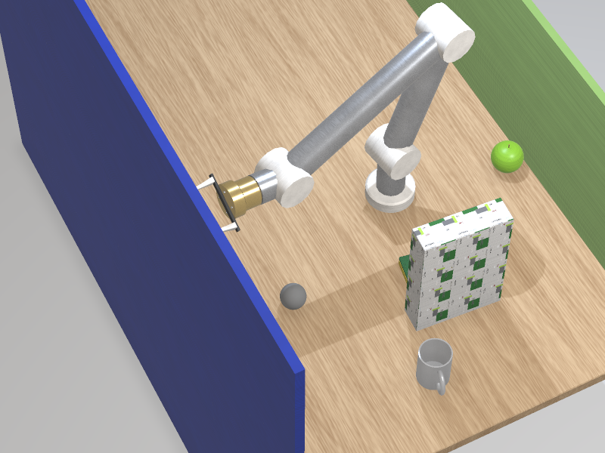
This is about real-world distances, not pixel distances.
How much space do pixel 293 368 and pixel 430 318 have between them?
75.3 centimetres

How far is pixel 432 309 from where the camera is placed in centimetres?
373.7

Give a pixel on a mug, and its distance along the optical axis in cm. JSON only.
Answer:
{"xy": [434, 365], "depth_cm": 373.0}

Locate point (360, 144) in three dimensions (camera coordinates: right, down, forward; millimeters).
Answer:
(131, -186, 4070)

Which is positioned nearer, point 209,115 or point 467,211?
point 467,211

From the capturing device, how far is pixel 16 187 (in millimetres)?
4807

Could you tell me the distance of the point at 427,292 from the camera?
367.2 centimetres

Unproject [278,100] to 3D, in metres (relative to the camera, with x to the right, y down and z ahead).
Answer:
(-0.055, -0.290, 4.143)

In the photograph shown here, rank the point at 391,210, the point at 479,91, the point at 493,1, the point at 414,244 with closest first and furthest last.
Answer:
the point at 414,244 → the point at 391,210 → the point at 493,1 → the point at 479,91

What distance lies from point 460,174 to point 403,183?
0.17 m

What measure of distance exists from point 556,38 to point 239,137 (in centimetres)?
75.4

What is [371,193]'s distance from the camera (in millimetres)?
3947

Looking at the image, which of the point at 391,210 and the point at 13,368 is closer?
the point at 391,210

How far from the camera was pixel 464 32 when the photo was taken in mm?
3609

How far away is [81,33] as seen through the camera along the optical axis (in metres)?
3.60

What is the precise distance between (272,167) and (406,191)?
459 millimetres

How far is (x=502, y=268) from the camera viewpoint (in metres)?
3.72

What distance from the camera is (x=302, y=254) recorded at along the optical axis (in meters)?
3.90
